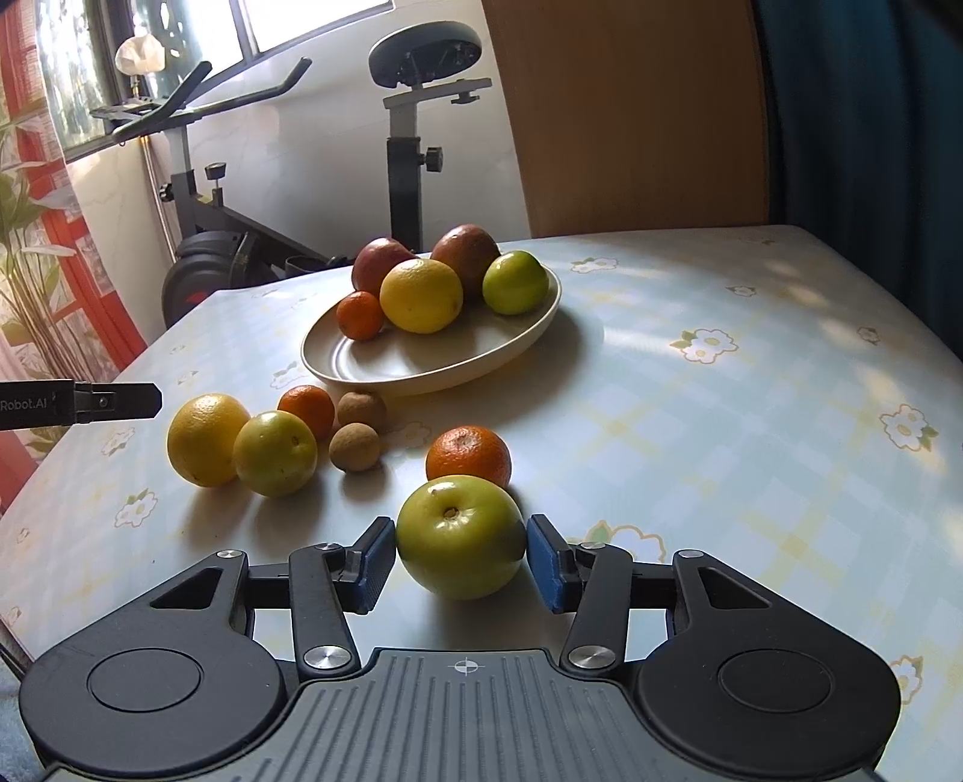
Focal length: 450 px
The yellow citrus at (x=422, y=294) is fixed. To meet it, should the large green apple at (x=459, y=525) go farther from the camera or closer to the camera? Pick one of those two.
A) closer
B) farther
B) farther
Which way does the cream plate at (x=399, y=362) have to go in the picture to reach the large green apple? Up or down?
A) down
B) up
A) down
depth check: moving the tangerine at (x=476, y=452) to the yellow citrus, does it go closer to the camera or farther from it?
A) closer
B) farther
B) farther
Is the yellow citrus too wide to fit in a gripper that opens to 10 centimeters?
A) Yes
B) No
B) No
